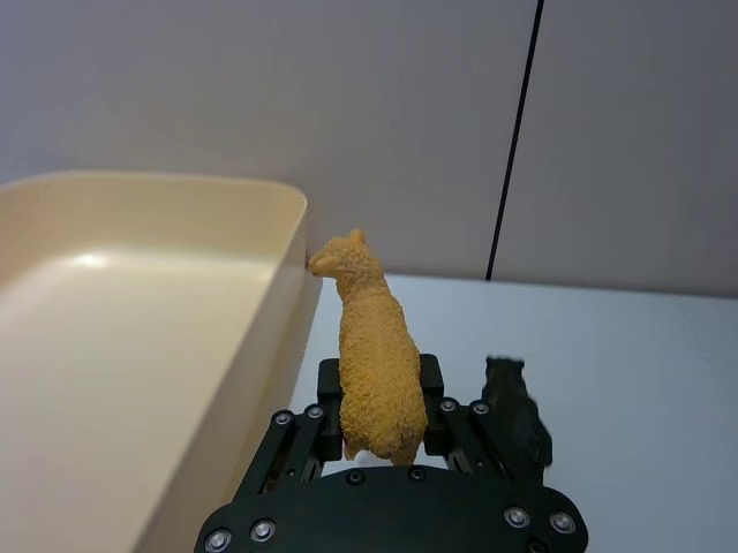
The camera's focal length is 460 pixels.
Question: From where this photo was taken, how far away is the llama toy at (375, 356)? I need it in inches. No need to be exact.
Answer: Estimated at 6 in.

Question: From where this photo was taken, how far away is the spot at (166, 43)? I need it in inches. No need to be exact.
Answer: Estimated at 13 in.

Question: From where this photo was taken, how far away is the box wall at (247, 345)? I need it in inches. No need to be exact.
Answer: Estimated at 9 in.

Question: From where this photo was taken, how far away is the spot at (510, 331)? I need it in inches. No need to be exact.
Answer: Estimated at 14 in.

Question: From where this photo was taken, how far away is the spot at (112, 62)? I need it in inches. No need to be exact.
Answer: Estimated at 14 in.

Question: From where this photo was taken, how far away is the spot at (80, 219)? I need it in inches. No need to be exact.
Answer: Estimated at 16 in.

